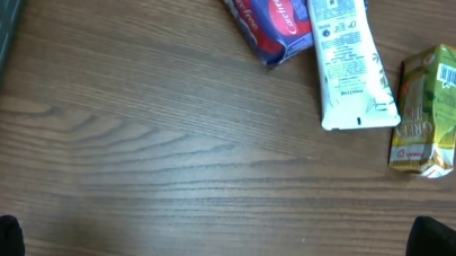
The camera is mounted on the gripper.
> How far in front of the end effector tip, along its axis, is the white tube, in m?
0.257 meters
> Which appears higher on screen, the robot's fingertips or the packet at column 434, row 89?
the packet at column 434, row 89
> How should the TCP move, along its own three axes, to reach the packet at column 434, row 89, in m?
right by 0.231 meters / down by 0.075 meters / forward by 0.272 meters
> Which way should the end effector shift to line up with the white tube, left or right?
right
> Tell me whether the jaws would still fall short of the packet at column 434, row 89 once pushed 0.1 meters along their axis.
yes
